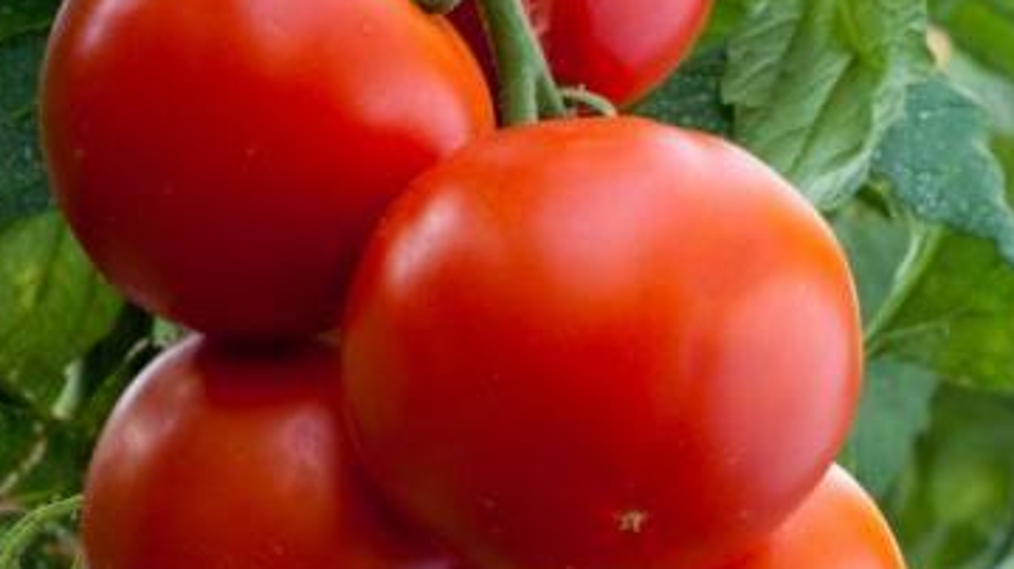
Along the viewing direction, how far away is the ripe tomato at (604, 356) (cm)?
Maybe 59.2 centimeters.
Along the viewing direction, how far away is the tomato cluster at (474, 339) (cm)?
Maybe 59.1 centimeters.
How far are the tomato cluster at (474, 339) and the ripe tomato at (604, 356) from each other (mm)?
Approximately 18 millimeters.
